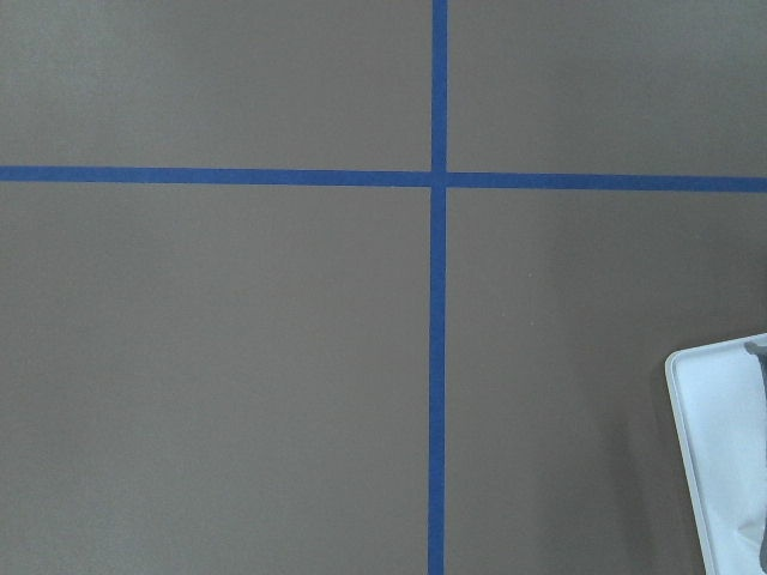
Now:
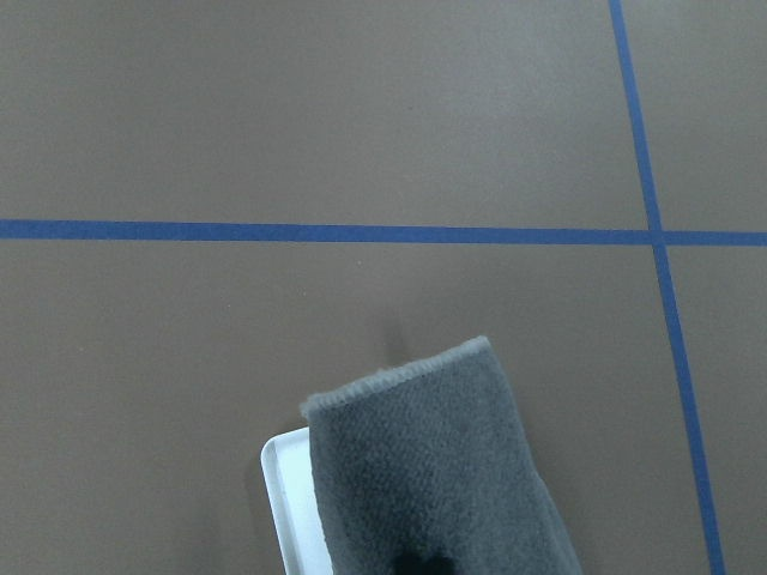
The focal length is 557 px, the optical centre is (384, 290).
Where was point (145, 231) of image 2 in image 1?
[572, 183]
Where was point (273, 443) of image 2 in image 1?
[674, 357]
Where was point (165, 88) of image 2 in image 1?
[584, 54]
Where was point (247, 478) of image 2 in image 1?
[652, 383]
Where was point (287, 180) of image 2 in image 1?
[685, 136]
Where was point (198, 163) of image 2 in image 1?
[612, 122]
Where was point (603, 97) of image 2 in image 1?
out of view
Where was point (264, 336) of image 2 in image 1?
[665, 272]
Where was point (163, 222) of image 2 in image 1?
[586, 175]
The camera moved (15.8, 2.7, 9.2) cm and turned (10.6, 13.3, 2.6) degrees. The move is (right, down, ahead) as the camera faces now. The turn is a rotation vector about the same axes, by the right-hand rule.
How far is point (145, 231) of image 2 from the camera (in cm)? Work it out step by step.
Same point in image 1: (572, 183)
Lens distortion: small
Corrected for the turn = (572, 183) rotated by (-10.6, -13.3, -2.6) degrees = (431, 285)
Disparity in x = 431 - 145 = 286 px
Pixels from centre = 431 - 384 = 47 px
Depth = (focal length × move right - pixels from centre × move ahead) / disparity = (557 × 15.8 - 47 × 9.2) / 286 = (8800.6 - 432.4) / 286 = 8368.2 / 286 = 29.3 cm
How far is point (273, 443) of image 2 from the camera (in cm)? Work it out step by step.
Same point in image 1: (674, 357)
Lens distortion: small
Corrected for the turn = (674, 357) rotated by (-10.6, -13.3, -2.6) degrees = (537, 445)
Disparity in x = 537 - 273 = 264 px
Pixels from centre = 537 - 384 = 153 px
Depth = (focal length × move right - pixels from centre × move ahead) / disparity = (557 × 15.8 - 153 × 9.2) / 264 = (8800.6 - 1407.6) / 264 = 7393 / 264 = 28.0 cm
